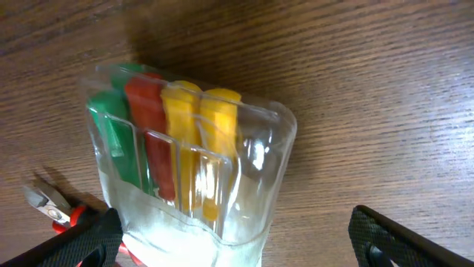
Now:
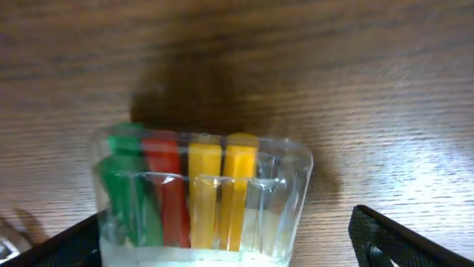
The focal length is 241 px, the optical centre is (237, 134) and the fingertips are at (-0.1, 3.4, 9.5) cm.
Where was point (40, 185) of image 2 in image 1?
[56, 146]
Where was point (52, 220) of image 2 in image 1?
[73, 174]
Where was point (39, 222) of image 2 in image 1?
[64, 177]
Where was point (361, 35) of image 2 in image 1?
out of view
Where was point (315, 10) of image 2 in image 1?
out of view
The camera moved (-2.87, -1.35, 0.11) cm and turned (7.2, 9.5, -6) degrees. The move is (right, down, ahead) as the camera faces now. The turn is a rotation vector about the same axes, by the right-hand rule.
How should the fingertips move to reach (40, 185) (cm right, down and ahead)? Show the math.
Same point in image 1: (56, 146)
Lens distortion: small
With the camera's turn undone = (56, 146) rotated by (-7.2, -9.5, 6) degrees = (-21, 156)
Disparity in x = -21 − 40 = -61 px
Pixels from centre = -21 − 237 = -258 px
Depth = (focal length × move right − pixels from centre × move ahead) / disparity = (241 × (-2.87) − (-258) × 0.11) / (-61) = (-691.67 − (-28.38)) / (-61) = -663.29 / (-61) = 10.9 cm
Right of the camera = (x − centre x) × depth / focal length = (40 − 237) × 10.9 / 241 = -8.9 cm
Down from the camera = (y − centre y) × depth / focal length = (185 − 134) × 10.9 / 241 = 2.3 cm
Offset = (right, down, depth) − fingertips = (-8.9, 2.3, 10.9) − (-0.1, 3.4, 9.5) = (-8.8, -1.1, 1.4) cm
Is that point where the fingertips would close? no
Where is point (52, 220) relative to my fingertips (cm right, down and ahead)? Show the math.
Same point in image 1: (73, 174)
Lens distortion: small
With the camera's turn undone = (73, 174) rotated by (-7.2, -9.5, 6) degrees = (-5, 191)
Disparity in x = -5 − 52 = -57 px
Pixels from centre = -5 − 237 = -242 px
Depth = (focal length × move right − pixels from centre × move ahead) / disparity = (241 × (-2.87) − (-242) × 0.11) / (-57) = (-691.67 − (-26.62)) / (-57) = -665.05 / (-57) = 11.7 cm
Right of the camera ≈ -9.1 cm
Down from the camera ≈ 4.3 cm
Offset = (right, down, depth) − fingertips = (-9.1, 4.3, 11.7) − (-0.1, 3.4, 9.5) = (-9.0, 0.9, 2.2) cm
Is that point where the fingertips would close? no
